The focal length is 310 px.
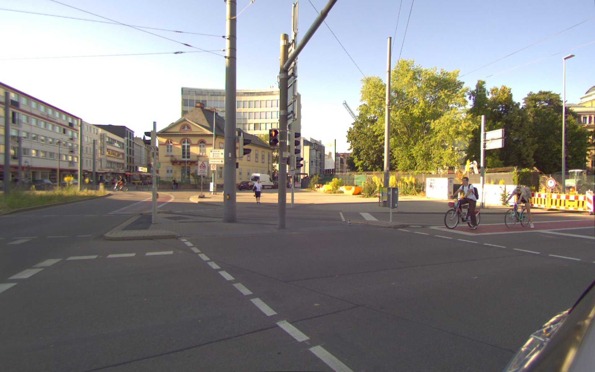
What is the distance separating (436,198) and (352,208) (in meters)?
11.6

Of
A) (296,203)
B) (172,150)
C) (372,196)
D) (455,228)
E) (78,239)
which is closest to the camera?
(78,239)

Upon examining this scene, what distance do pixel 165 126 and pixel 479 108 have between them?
53.3 meters

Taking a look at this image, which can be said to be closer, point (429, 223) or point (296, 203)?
point (429, 223)

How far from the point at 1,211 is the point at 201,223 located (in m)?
9.12

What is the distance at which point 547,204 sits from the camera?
19.1 metres

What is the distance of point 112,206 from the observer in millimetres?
16853

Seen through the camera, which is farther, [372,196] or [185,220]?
[372,196]

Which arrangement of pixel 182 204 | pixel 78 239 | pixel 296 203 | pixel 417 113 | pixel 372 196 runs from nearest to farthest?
pixel 78 239, pixel 182 204, pixel 296 203, pixel 372 196, pixel 417 113

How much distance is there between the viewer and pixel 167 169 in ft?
172

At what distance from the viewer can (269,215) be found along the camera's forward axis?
13.7 m

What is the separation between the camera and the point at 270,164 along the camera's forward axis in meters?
75.2

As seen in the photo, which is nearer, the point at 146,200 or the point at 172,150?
the point at 146,200

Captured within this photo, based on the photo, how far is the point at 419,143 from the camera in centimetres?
4914

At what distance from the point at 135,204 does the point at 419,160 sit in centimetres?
4814

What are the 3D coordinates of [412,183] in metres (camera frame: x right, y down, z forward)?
(12.73, 0.10, 32.86)

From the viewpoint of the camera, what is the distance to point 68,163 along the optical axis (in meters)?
70.7

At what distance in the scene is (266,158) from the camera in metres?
73.2

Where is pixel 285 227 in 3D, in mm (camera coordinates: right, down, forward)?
(-254, 1397, 10053)

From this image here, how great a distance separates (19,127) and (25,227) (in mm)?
59332

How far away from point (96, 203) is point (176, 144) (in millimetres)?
35343

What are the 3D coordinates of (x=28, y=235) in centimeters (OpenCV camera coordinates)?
(-695, 133, 807)

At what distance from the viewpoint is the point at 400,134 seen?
5218 cm
